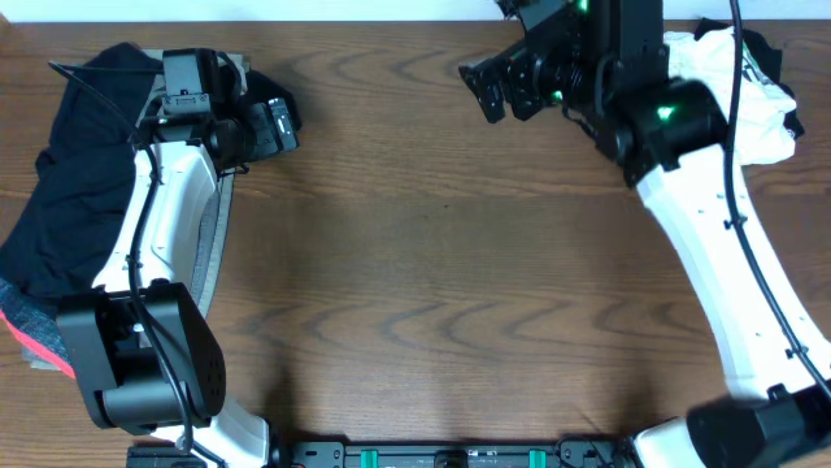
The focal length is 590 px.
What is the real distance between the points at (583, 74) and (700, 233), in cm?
18.2
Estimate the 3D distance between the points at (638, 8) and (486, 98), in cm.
17.9
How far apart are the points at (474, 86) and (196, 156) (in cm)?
29.7
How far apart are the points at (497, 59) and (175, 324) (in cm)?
38.0
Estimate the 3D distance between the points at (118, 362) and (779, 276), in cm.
50.5
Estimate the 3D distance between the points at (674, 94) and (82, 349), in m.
0.49
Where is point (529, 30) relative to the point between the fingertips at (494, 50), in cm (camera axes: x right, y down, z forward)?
4.1, -2.4, 0.5
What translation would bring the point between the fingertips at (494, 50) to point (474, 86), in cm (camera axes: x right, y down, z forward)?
-2.5, 4.8, -2.7
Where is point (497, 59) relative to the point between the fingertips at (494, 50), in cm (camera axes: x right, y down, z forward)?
-0.8, 3.6, -8.9
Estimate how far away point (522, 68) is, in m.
0.58
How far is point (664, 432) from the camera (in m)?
0.61
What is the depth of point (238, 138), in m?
0.71
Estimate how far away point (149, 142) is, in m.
0.57
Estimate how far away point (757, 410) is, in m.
0.39
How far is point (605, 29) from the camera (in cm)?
47.8
